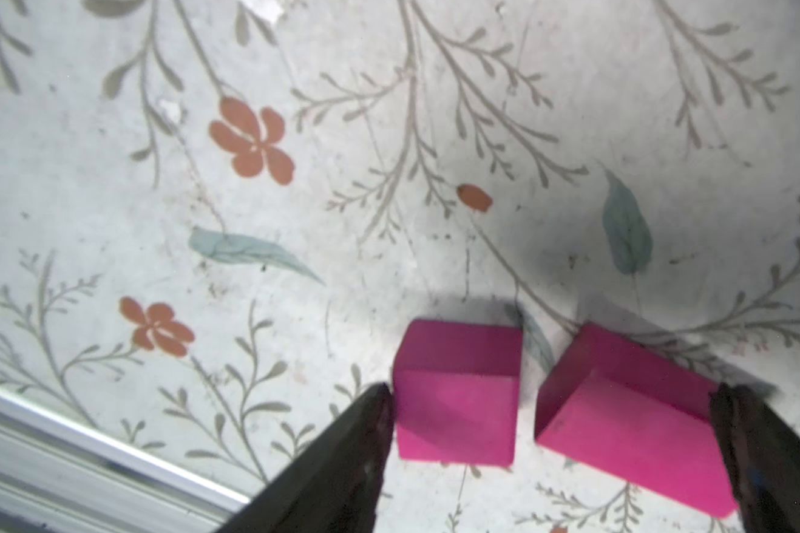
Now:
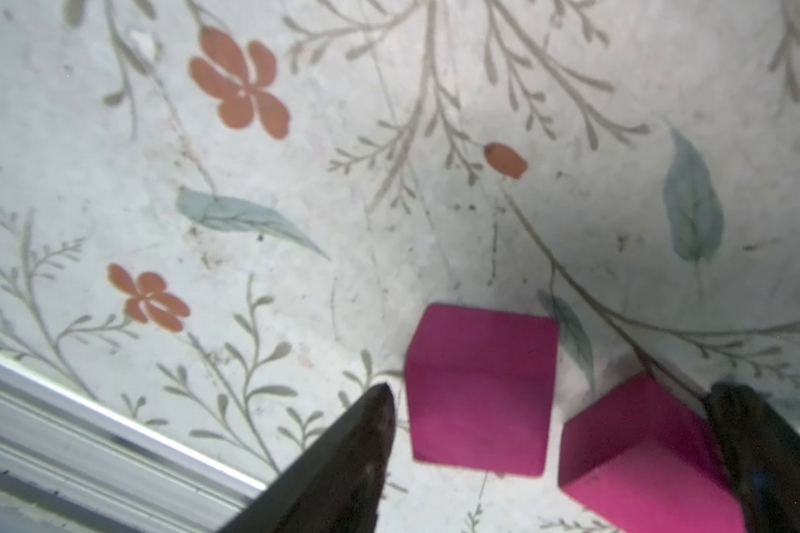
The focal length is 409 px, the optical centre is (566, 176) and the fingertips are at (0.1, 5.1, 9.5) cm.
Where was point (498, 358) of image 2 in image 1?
[472, 364]
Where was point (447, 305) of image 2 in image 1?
[427, 320]
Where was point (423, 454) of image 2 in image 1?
[408, 455]
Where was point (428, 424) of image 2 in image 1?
[412, 427]
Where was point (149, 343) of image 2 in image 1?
[153, 369]
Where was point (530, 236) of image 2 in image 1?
[496, 258]
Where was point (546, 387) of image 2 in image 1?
[514, 387]
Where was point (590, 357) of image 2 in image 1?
[552, 361]
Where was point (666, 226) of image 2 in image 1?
[607, 246]
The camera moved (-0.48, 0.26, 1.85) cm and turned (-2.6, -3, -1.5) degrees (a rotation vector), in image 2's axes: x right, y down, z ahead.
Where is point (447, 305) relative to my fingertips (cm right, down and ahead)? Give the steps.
Same point in image 1: (427, 320)
Lens distortion: small, but non-square pixels can throw off triangulation
Depth by eye ≈ 9.0 cm
Right of the camera ≈ -2.6 cm
Down from the camera ≈ 2.6 cm
From the fingertips = (right, down, depth) - fingertips = (-2.6, 2.6, 9.0) - (0.1, 5.1, 9.5) = (-2.7, -2.5, -0.5) cm
Would the fingertips close on that exact spot? no
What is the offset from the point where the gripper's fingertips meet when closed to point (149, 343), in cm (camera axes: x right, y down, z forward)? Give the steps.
Same point in image 1: (153, 369)
Lens distortion: small
With the camera's turn undone = (153, 369) rotated by (2.6, 3, 1.5) degrees = (197, 328)
Shift in x = 197 - 149 = 48 px
Pixels from centre = 197 - 566 = -369 px
Depth = (focal length * move right - pixels from centre * move ahead) / shift = (409 * (-0.48) - (-369) * 1.85) / 48 = (-196.32 - (-682.65)) / 48 = 486.33 / 48 = 10.1 cm
Right of the camera ≈ -10.3 cm
Down from the camera ≈ 3.9 cm
From the fingertips = (right, down, depth) - fingertips = (-10.3, 3.9, 10.1) - (0.1, 5.1, 9.5) = (-10.4, -1.2, 0.6) cm
Would the fingertips close on that exact spot? no
